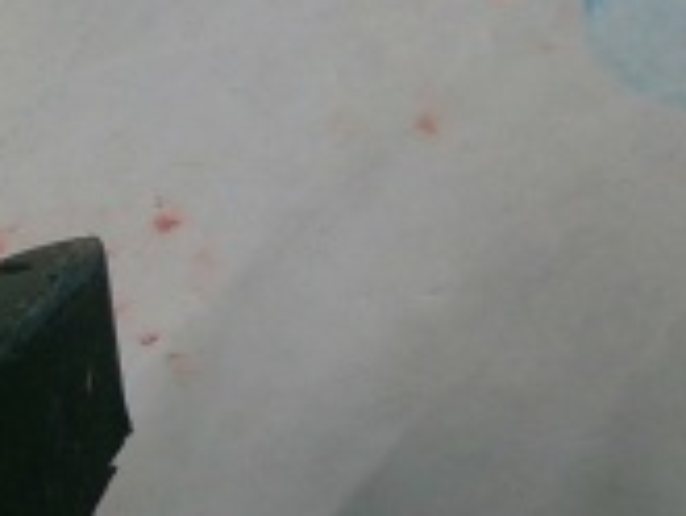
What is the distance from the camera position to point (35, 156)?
168mm

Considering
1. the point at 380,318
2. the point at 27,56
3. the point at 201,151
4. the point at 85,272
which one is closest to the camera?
the point at 85,272

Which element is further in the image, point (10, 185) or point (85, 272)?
point (10, 185)

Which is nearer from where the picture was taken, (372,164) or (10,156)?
(372,164)

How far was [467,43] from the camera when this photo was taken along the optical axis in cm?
15.5

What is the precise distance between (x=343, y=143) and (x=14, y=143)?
6.3 centimetres

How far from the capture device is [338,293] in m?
0.138

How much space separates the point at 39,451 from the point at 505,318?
0.068m

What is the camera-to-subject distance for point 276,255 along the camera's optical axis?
144 millimetres

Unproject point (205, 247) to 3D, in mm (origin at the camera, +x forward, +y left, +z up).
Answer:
(148, 22, 1)

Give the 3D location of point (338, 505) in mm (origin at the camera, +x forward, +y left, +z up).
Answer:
(121, 0, -34)

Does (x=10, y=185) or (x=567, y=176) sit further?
(x=10, y=185)

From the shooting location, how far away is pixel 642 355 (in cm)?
12.1

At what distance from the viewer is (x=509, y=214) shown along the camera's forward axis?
0.137 m

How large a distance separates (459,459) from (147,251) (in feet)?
0.208

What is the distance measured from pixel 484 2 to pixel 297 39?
1.31 inches

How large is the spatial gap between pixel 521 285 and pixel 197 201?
5.6 cm

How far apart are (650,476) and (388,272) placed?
0.048m

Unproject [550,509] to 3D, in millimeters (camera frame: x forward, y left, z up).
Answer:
(114, -27, -33)

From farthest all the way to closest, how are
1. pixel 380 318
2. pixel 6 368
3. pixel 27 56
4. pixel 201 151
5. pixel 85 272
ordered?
pixel 27 56 → pixel 201 151 → pixel 380 318 → pixel 85 272 → pixel 6 368

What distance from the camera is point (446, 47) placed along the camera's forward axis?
0.511 ft

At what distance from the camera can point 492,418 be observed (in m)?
0.122

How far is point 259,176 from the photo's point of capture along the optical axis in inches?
6.00
